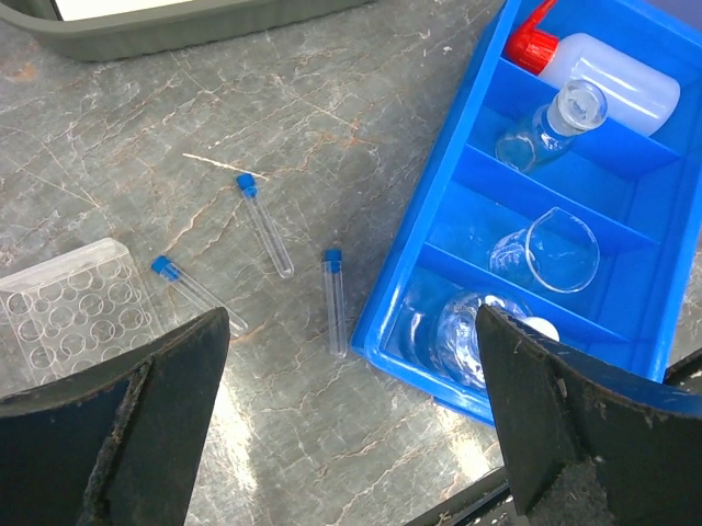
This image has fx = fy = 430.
Operator: Distance of pixel (61, 464) from the lens?
Robot: 0.065 meters
Operator: Checking: how far is pixel (349, 494) from my camera right now?
Robot: 0.320 meters
Operator: In this image, which is closer: pixel (653, 101) or pixel (132, 471)?
Robot: pixel (132, 471)
